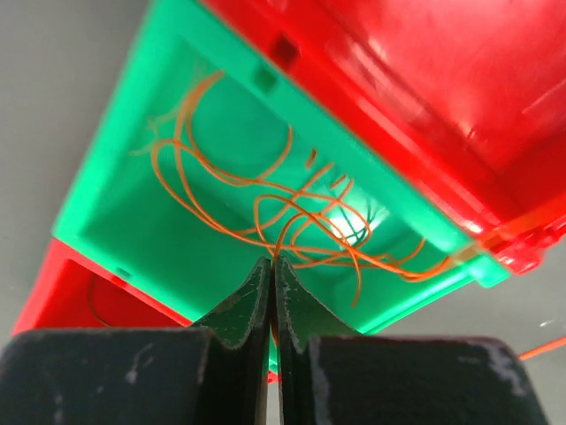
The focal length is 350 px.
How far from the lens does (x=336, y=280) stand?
0.234 m

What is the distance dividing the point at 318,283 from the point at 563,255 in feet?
0.482

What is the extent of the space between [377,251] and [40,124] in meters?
0.230

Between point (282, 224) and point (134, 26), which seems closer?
point (134, 26)

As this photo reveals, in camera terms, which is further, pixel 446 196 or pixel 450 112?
pixel 450 112

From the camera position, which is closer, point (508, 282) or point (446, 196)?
point (446, 196)

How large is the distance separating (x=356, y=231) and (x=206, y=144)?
0.104 meters

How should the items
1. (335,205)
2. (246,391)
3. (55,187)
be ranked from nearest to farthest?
(246,391), (335,205), (55,187)

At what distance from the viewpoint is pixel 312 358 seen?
0.033 metres

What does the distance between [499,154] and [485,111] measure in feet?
0.081

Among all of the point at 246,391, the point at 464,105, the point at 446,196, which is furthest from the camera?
the point at 464,105

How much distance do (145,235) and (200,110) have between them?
0.240 feet

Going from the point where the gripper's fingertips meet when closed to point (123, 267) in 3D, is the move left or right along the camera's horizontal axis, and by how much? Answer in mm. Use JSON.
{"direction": "left", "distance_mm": 72}

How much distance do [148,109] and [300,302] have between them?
84 millimetres

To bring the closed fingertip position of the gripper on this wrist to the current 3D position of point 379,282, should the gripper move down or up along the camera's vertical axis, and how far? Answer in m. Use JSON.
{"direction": "down", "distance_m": 0.020}

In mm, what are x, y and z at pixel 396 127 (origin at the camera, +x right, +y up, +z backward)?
(34, 26, -103)

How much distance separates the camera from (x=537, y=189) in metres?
0.145

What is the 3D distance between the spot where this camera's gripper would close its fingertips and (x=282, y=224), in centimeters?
7.4

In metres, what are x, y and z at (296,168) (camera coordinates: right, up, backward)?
(0.008, 0.027, -0.199)

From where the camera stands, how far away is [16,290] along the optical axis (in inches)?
13.52

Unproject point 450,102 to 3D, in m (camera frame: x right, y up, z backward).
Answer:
(0.080, 0.054, -0.163)

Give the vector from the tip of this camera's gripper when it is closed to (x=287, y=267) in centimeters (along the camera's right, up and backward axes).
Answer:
(0.5, 0.1, 2.5)

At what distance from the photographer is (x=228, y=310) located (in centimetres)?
8.7

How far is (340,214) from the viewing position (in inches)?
8.29

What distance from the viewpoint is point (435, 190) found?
0.359 feet

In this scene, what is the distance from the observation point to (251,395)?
5.8 centimetres

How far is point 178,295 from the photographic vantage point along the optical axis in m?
0.175
